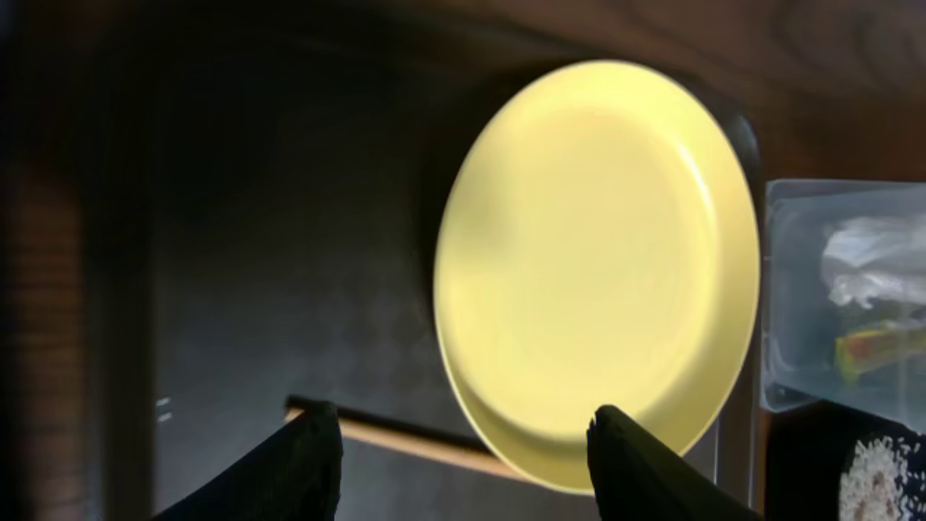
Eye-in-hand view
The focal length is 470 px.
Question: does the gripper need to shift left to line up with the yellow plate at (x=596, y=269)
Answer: no

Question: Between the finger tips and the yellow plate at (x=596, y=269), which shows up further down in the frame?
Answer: the finger tips

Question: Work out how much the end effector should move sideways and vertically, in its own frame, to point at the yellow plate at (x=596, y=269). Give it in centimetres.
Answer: 6.1 centimetres right and 2.8 centimetres down

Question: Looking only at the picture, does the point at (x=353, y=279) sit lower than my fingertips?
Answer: no

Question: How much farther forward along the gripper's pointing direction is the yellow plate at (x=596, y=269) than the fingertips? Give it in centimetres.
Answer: roughly 12.5 centimetres

